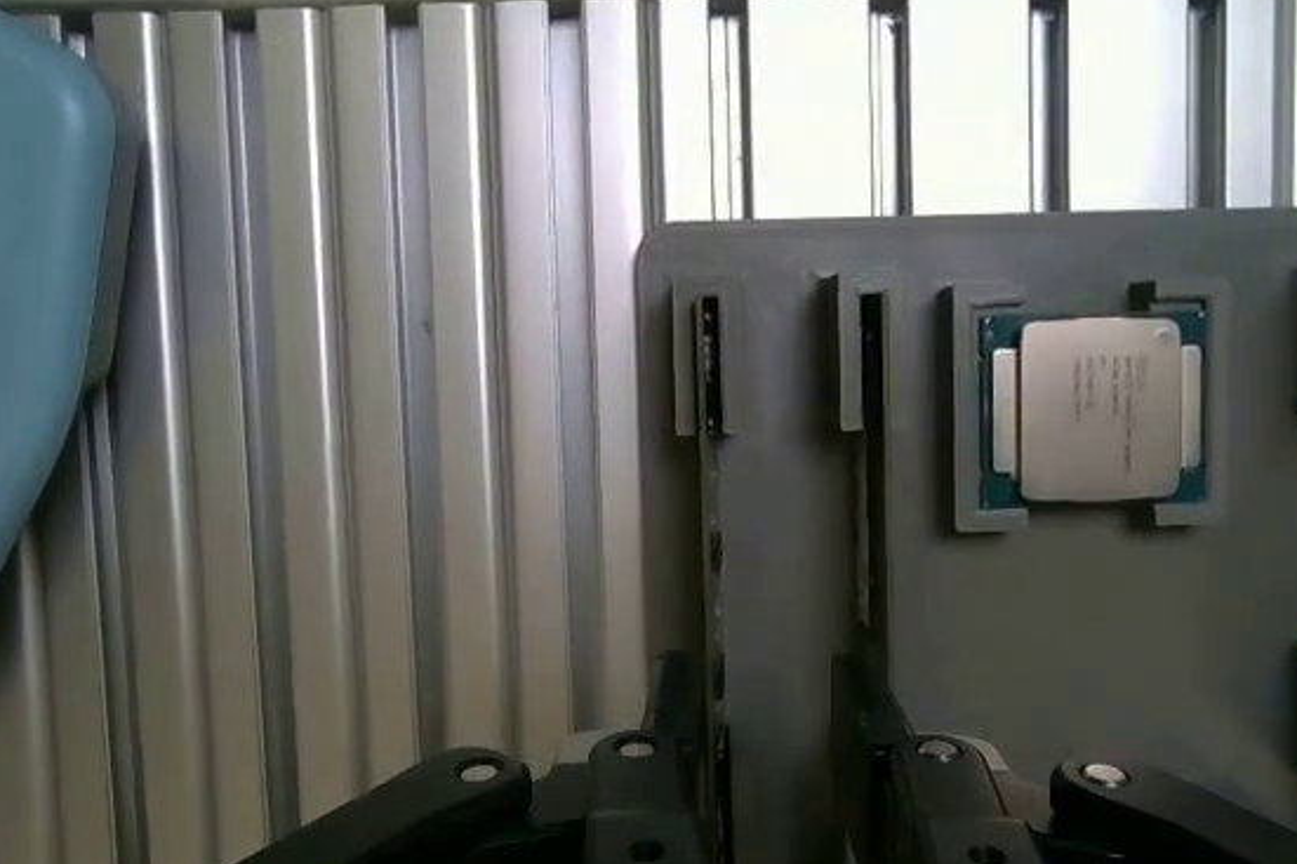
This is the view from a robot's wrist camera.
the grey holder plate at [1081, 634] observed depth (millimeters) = 231
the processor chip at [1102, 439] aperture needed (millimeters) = 39
